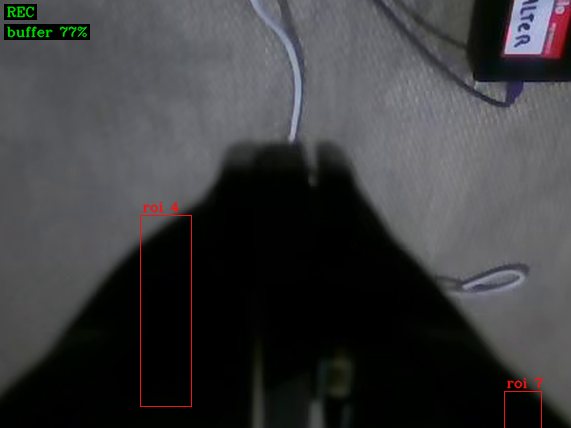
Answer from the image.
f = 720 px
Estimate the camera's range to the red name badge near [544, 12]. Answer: approx. 58.8 cm
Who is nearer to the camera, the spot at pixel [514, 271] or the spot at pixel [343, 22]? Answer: the spot at pixel [343, 22]
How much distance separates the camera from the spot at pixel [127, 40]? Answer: approx. 66.1 cm
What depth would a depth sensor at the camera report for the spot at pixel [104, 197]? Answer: approx. 77.3 cm
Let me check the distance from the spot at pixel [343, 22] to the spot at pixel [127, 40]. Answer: approx. 19.7 cm
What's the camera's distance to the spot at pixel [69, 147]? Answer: approx. 73.5 cm
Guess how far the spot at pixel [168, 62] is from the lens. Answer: approx. 67.4 cm
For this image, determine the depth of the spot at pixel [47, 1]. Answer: approx. 63.6 cm
